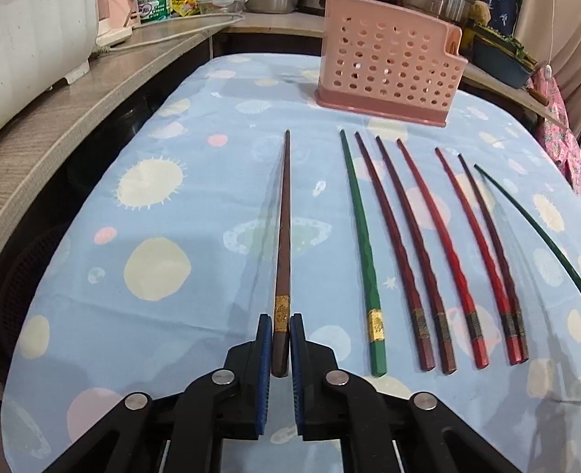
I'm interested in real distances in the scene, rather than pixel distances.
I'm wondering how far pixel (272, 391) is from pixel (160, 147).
Somewhere around 242 millimetres.

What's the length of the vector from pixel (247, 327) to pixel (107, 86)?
Roughly 278 millimetres in a straight line.

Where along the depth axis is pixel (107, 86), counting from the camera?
Close to 223 millimetres.

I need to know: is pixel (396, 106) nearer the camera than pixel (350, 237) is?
No.

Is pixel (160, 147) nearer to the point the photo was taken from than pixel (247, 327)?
No.

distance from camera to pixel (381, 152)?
It's roughly 271 millimetres from the lens.

